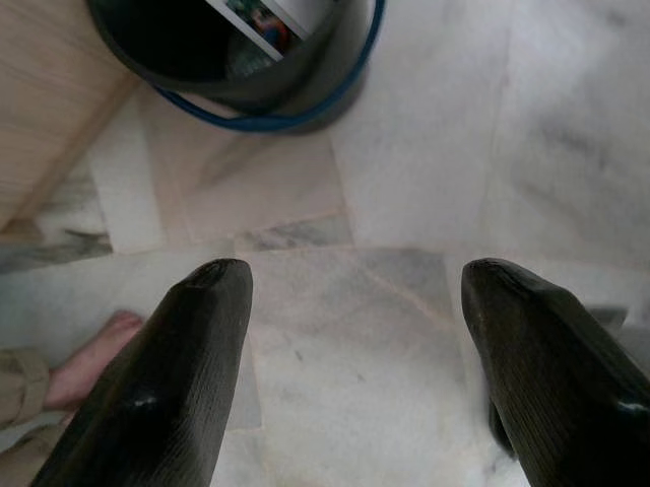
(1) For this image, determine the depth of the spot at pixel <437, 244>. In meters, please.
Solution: 0.603 m
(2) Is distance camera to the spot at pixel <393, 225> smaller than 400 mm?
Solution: no
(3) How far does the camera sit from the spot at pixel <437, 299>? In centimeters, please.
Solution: 60.4 cm
